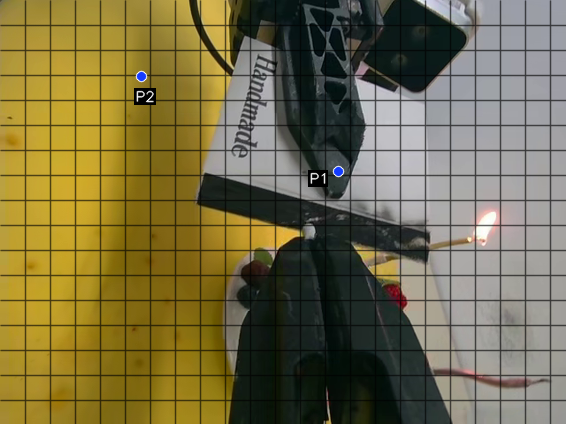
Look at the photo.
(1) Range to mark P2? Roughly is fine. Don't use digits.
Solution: Twenty-four centimetres.
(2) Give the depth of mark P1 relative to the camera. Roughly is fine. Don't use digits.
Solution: Eleven centimetres.
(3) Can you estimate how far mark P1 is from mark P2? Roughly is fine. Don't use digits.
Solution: Nineteen centimetres.
